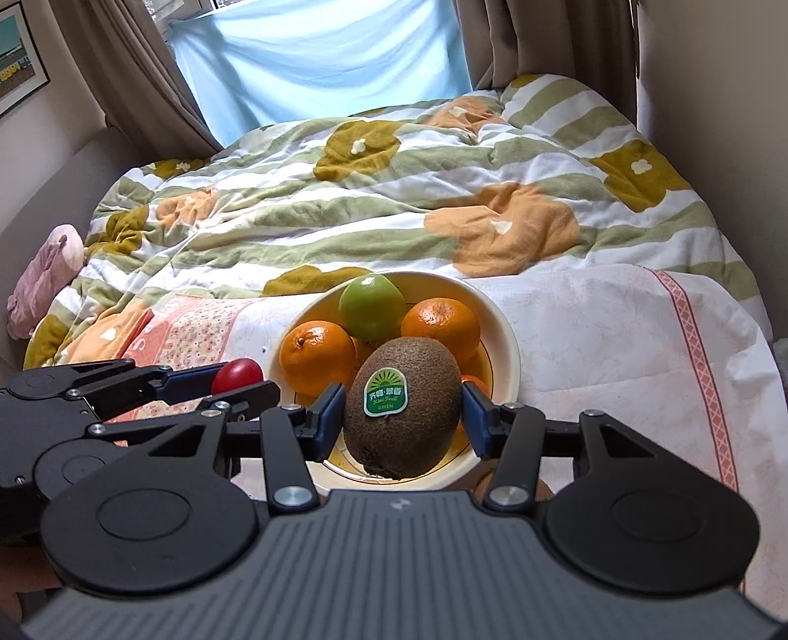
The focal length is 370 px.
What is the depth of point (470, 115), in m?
0.94
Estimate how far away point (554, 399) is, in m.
0.25
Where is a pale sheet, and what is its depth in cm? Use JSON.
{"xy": [616, 345], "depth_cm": 26.0}
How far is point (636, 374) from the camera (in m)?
0.24
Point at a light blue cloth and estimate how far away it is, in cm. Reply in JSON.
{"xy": [320, 59], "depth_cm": 117.8}
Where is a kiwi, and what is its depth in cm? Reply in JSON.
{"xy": [402, 406], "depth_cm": 11.8}
